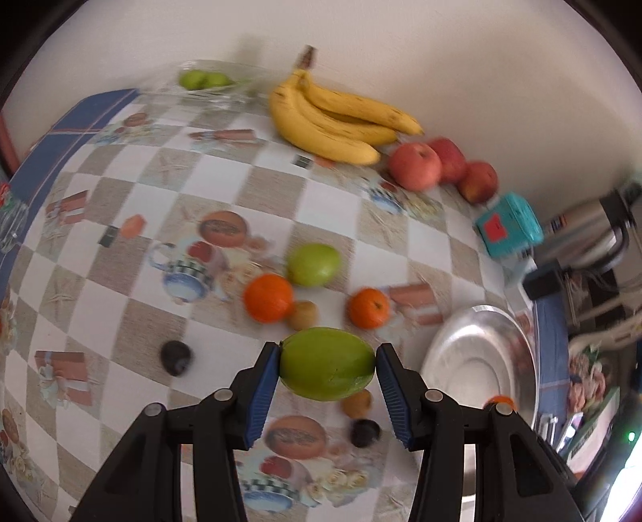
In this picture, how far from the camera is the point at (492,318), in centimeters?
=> approximately 25.1 cm
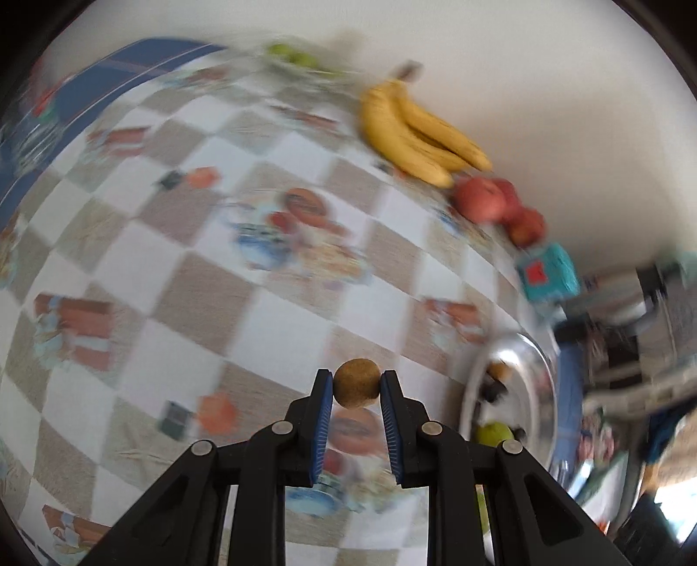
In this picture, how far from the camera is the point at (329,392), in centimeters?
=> approximately 10.4 cm
